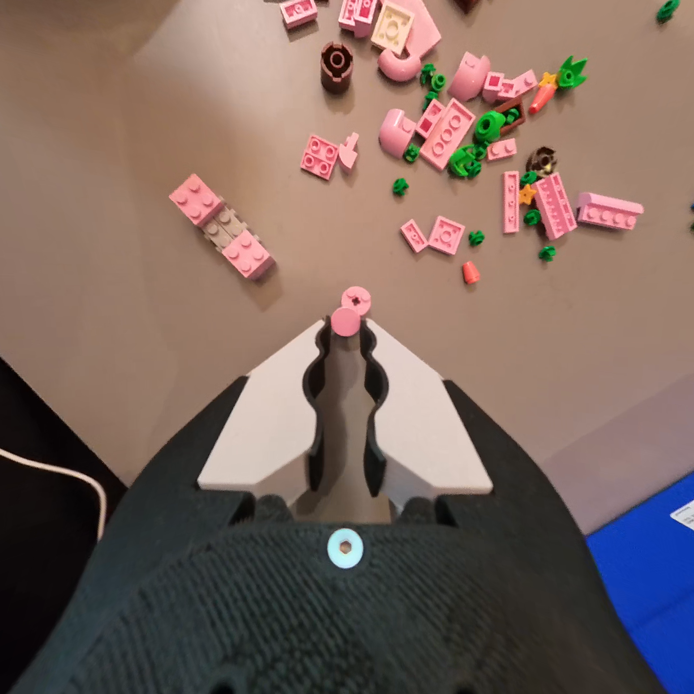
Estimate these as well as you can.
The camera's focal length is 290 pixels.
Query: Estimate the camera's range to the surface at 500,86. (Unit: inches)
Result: Approx. 5.8 inches
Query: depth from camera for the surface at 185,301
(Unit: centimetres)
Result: Approx. 15.6 centimetres
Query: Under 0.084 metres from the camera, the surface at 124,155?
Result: No
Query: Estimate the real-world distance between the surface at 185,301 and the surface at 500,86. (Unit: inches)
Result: Approx. 7.7 inches
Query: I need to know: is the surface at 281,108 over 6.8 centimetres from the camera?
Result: Yes
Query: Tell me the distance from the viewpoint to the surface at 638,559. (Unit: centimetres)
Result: Approx. 17.2 centimetres
